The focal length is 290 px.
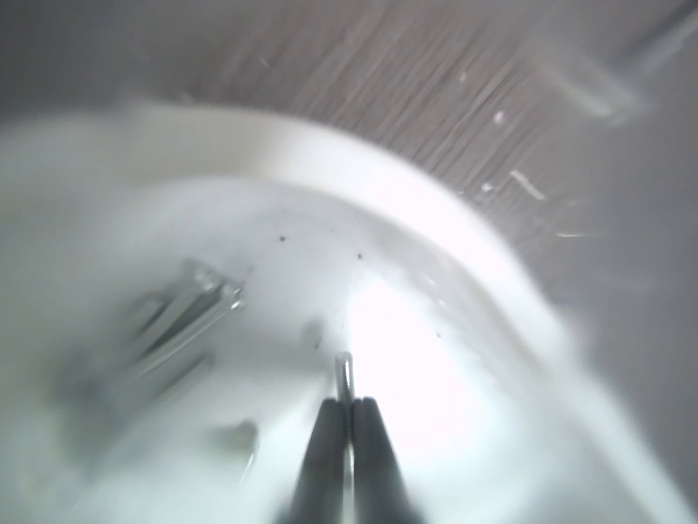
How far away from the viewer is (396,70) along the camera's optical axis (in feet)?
0.274

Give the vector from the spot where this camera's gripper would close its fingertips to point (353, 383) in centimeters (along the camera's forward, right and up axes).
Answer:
(1.1, 0.5, 0.7)

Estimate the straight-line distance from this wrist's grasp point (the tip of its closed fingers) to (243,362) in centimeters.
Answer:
3.8

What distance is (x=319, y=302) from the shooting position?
3.89 inches

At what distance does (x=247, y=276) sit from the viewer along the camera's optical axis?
0.093m

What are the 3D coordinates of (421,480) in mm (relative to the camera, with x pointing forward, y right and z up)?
(122, 29, -84)

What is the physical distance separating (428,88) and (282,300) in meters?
0.076

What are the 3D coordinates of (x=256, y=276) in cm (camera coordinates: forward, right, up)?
(9.3, -3.0, -0.4)

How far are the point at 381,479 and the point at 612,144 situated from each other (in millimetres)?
121

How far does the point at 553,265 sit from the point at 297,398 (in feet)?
0.344

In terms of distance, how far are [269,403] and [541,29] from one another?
0.143 m

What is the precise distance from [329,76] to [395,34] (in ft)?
0.069

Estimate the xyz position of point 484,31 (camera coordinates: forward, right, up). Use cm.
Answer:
(8.4, 3.9, 6.2)

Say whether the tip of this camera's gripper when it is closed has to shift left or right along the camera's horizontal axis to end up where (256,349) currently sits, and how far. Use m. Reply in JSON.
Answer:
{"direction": "left", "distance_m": 0.029}

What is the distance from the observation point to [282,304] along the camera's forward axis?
97mm

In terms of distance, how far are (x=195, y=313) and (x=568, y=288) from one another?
5.33 inches

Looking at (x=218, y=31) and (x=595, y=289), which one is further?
(x=595, y=289)

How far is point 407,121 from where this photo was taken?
0.289ft

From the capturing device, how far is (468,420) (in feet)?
0.390

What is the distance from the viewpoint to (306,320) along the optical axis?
10.0 centimetres

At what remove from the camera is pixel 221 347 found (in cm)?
9.9

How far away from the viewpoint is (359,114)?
85mm

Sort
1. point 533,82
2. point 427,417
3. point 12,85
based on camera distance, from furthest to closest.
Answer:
point 427,417
point 533,82
point 12,85

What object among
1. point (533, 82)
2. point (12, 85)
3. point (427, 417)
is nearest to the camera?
point (12, 85)

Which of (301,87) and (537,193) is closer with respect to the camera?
(301,87)

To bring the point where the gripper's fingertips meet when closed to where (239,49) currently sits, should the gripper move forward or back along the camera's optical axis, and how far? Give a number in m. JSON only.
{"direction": "back", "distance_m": 0.021}

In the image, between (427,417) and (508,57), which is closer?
(508,57)
